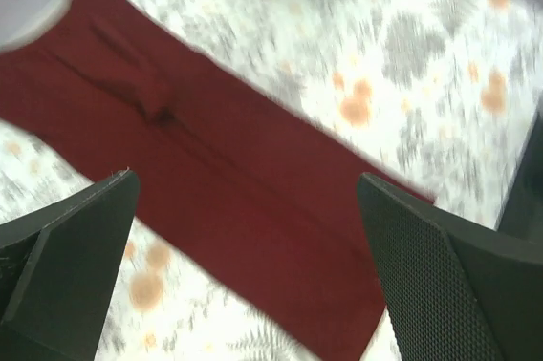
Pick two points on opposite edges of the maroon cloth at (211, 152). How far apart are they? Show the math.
True size ≈ 23.4 cm
Edges: (154, 230), (256, 92)
Size in the image = √((256 − 154)² + (230 − 92)²) = 172 px
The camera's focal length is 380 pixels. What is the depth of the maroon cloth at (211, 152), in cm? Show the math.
Distance from the camera = focal length × true size ÷ size in the image = 380 × 23.4 ÷ 172 = 51.7 cm
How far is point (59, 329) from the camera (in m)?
0.091
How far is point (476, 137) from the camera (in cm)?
54.0
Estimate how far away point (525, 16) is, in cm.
63.7
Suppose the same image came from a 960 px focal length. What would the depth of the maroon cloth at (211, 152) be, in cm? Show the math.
Distance from the camera = focal length × true size ÷ size in the image = 960 × 23.4 ÷ 172 = 130.6 cm
